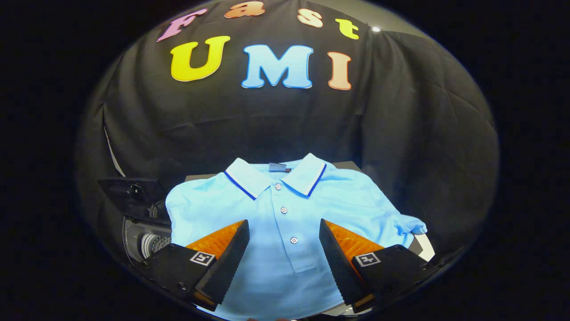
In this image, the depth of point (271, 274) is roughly 124 millimetres.
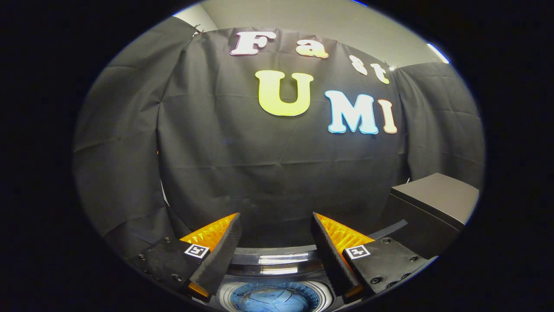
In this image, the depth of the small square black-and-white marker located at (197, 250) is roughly 58 millimetres.
